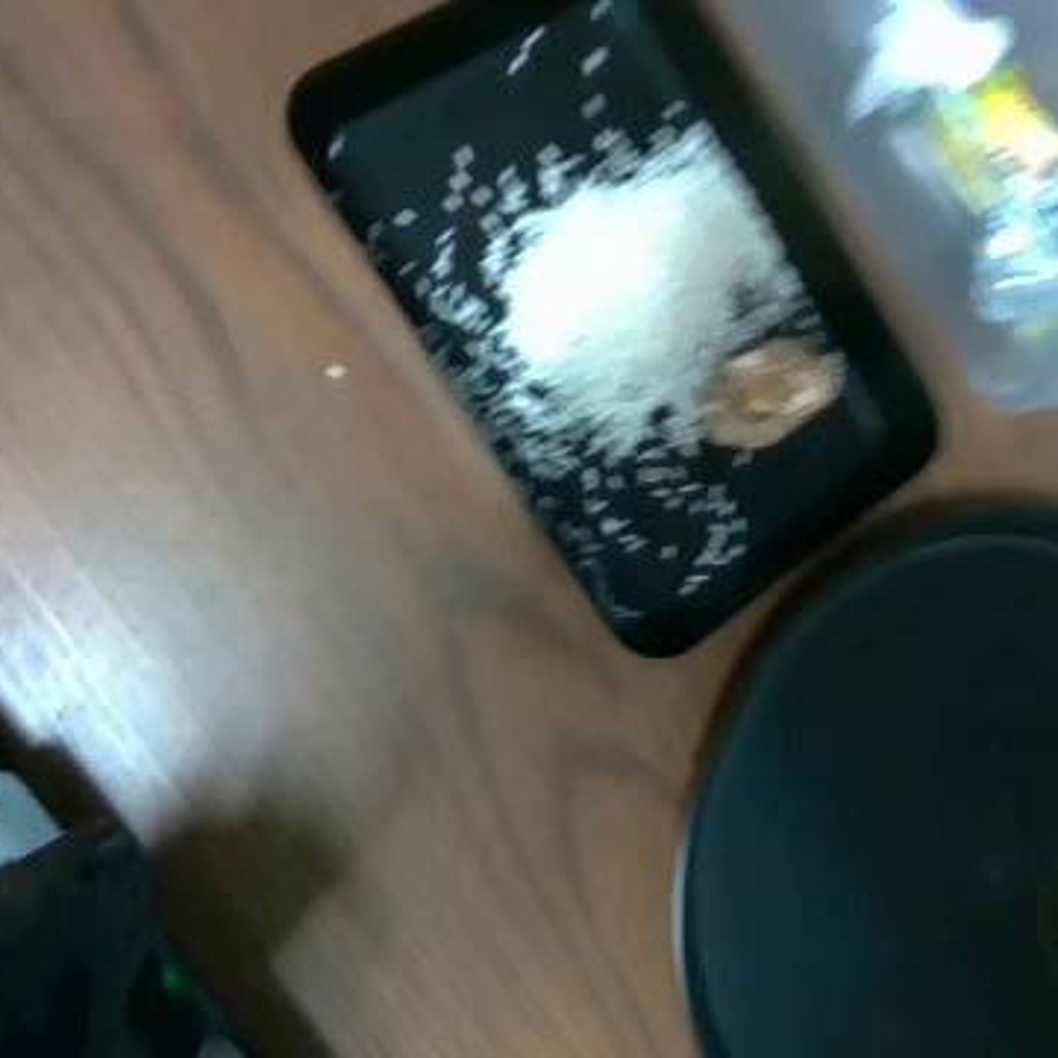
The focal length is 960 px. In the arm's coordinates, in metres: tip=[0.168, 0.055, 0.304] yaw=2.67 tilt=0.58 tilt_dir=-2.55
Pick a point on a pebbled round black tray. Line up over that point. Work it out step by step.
Pebbled round black tray: at (1006, 686)
Spot straight below the gripper: (361, 638)
Offset right in the picture ≈ 0.316 m
Offset up in the picture ≈ -0.026 m
Picture right, in the arm's axes = (cos(yaw), sin(yaw)) = (cos(2.67), sin(2.67)) = (-0.891, 0.454)
Picture up, in the arm's axes = (-sin(yaw), cos(yaw)) = (-0.454, -0.891)
Move = offset right × picture right + offset up × picture up = 0.316 × (-0.891, 0.454) + (-0.026) × (-0.454, -0.891) = (-0.270, 0.167) m
New position = tip + move = (0.168, 0.055) + (-0.270, 0.167) = (-0.102, 0.222) m
Length of the move = √((-0.270)² + 0.167²) = 0.317 m
Already lined up (within 0.02 m)? 0.317 ≥ 0.02, so no
